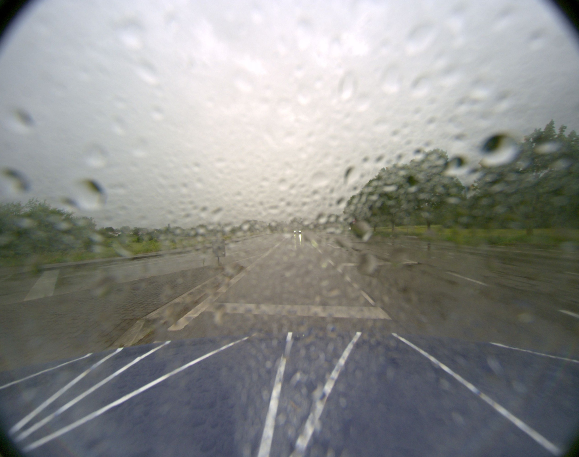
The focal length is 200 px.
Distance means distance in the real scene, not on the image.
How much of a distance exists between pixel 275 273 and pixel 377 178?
34.1 metres

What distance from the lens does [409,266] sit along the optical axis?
8071mm

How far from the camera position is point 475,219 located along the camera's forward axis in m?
54.1

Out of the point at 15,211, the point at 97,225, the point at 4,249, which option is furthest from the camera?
the point at 97,225

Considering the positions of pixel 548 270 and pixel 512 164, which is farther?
pixel 512 164

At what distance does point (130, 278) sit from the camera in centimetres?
793

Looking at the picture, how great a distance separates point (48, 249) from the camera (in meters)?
17.2

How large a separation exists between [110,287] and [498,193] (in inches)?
1135

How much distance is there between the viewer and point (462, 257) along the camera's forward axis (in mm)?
10073

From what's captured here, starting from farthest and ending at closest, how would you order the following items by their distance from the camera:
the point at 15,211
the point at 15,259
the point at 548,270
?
1. the point at 15,211
2. the point at 15,259
3. the point at 548,270

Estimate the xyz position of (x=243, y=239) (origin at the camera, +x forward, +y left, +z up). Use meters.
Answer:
(31.72, 7.35, -1.38)

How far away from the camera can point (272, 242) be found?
23.9 m

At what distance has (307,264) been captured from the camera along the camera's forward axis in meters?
9.09

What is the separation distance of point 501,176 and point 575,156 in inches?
157

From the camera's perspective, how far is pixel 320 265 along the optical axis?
8.94 meters

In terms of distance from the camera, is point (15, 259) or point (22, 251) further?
point (22, 251)

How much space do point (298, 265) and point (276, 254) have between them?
4.38 meters

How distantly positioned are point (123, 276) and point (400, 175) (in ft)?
102

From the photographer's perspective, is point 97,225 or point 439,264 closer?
point 439,264

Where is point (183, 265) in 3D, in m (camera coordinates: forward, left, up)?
(10.79, 5.70, -1.83)

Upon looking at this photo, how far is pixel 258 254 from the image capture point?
13.5m

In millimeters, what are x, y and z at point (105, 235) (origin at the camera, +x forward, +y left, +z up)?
(41193, 37606, -1022)

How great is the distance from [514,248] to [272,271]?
17.4 m
